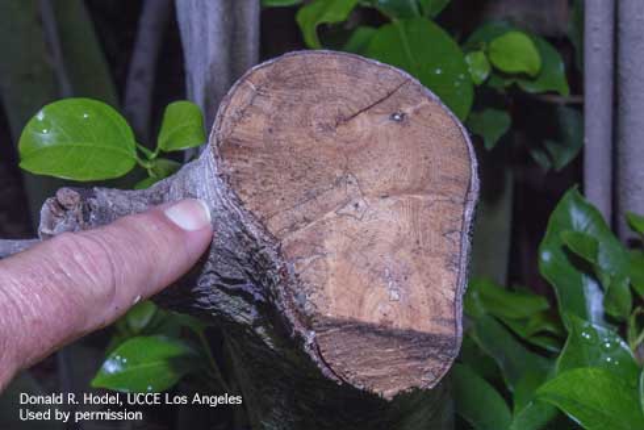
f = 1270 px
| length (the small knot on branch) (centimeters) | 1.9 |
